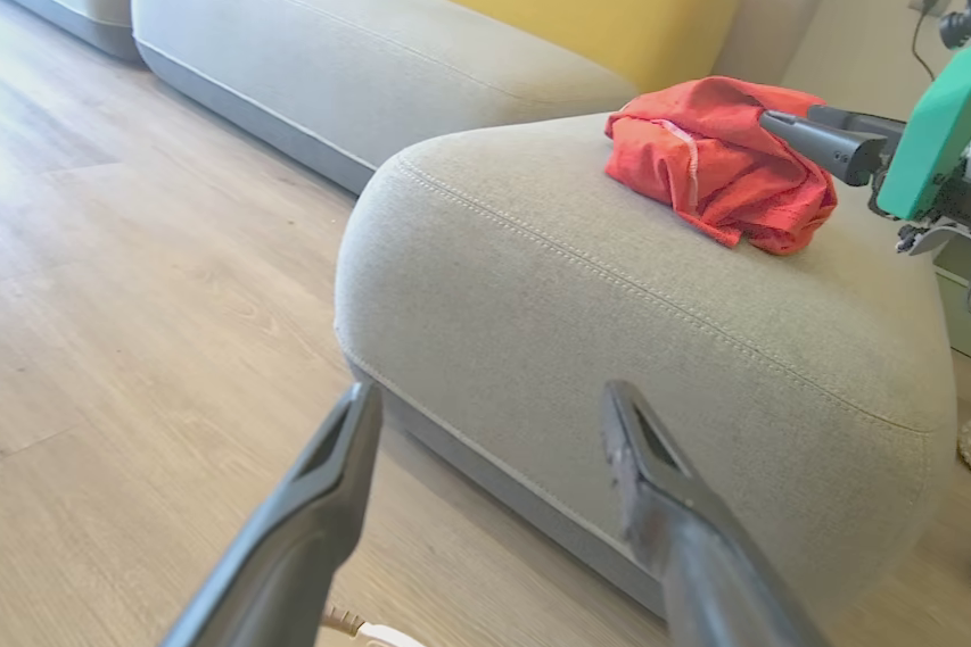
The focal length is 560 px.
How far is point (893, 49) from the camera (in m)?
1.370
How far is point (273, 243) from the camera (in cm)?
96.1
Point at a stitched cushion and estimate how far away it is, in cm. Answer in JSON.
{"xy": [531, 287], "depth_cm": 46.5}
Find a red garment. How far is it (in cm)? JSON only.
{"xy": [698, 156], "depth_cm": 46.0}
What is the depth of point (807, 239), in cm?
49.6
